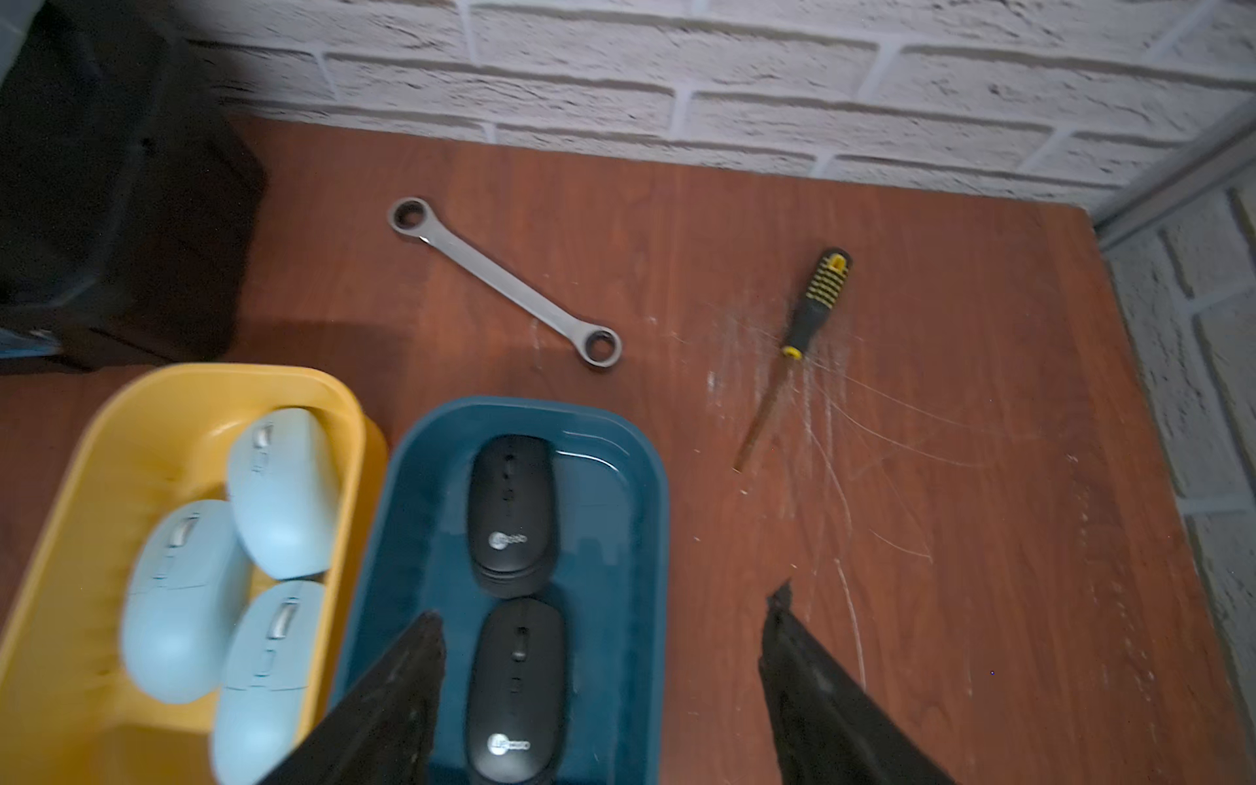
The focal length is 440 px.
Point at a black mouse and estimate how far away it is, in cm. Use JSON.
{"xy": [517, 696], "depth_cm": 24.9}
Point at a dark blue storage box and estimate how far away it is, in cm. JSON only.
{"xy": [608, 587], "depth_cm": 29.6}
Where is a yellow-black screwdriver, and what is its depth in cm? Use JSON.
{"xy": [818, 301], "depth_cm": 35.4}
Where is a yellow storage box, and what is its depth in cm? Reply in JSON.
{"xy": [120, 729], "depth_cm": 26.6}
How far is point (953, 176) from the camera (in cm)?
41.5
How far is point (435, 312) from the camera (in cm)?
36.1
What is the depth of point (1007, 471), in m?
0.34
